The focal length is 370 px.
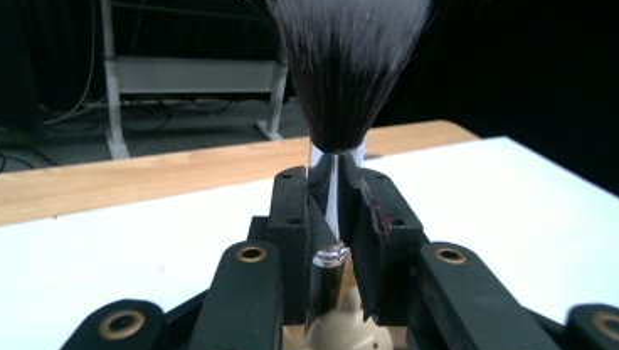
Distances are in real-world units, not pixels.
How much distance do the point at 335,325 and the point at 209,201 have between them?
0.764 ft

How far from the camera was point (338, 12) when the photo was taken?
0.069m

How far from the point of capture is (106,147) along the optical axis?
156.2 cm

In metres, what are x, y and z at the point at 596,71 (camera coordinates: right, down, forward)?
(0.803, -0.290, 1.060)

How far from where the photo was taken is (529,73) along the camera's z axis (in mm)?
1215

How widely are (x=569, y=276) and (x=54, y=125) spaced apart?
1.928 m

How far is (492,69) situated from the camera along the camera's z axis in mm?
1318

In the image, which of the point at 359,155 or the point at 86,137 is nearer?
the point at 359,155

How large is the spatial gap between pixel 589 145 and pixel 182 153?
3.844 ft

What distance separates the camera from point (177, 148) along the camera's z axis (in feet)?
5.375

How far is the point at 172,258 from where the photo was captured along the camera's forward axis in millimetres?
247

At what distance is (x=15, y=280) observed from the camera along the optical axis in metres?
0.208

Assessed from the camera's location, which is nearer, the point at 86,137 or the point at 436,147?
the point at 436,147

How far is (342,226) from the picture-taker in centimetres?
9.4

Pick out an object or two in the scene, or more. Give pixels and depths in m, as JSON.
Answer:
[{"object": "chrome ferrule", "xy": [333, 177], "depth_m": 0.090}, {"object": "dark bristles", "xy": [349, 56], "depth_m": 0.073}]

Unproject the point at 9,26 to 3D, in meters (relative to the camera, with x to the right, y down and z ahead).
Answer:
(-0.936, -0.464, 1.097)

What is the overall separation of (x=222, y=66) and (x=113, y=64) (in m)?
0.449

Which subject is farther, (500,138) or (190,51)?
(190,51)
